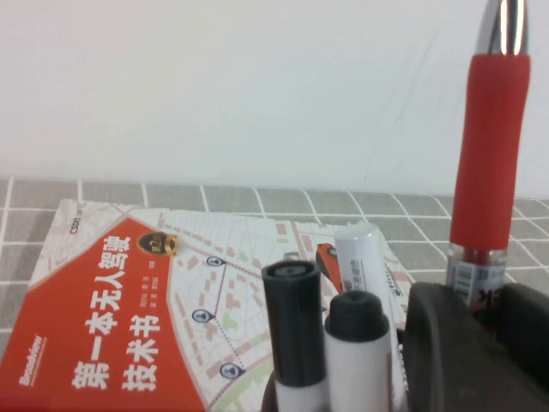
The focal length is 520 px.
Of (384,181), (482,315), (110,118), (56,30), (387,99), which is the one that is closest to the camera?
(482,315)

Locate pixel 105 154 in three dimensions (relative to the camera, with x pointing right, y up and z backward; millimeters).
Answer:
(-134, 48, -428)

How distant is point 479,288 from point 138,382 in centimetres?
20.4

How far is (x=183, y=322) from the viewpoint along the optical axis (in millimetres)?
310

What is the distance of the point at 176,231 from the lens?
1.302 ft

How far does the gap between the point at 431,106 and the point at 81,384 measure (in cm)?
37.5

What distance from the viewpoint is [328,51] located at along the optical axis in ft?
1.387

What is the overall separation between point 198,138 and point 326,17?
141 millimetres

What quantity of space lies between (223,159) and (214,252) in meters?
0.113

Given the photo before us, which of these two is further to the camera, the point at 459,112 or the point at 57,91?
the point at 459,112

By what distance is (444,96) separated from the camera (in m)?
0.476

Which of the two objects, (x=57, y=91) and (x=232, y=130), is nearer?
(x=57, y=91)

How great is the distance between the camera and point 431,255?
44.9 centimetres

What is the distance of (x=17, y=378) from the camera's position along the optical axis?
0.257 meters

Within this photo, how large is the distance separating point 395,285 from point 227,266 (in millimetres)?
131

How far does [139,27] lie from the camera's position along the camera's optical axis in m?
0.375

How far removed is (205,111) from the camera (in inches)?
16.81

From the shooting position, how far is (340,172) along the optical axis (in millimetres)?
499

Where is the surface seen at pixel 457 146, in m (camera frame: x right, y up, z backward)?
(0.186, 0.066, -0.515)

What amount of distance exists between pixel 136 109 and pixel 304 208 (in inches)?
6.69

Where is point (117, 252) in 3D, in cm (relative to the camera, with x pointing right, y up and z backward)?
(-10.3, -2.7, -35.5)

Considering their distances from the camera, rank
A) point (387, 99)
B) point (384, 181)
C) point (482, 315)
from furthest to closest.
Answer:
point (384, 181) > point (387, 99) > point (482, 315)

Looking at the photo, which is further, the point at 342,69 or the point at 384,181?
the point at 384,181
